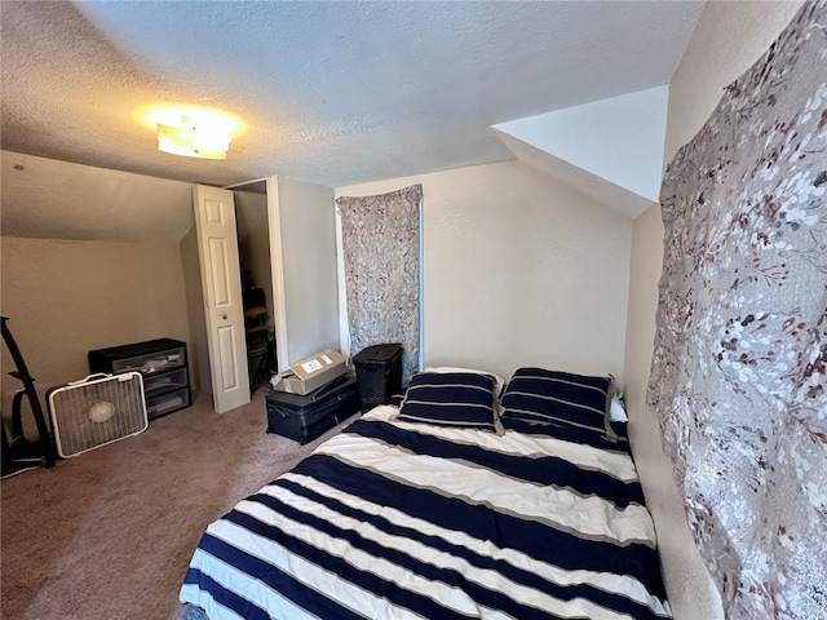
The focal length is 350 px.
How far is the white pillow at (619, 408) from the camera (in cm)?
214.5
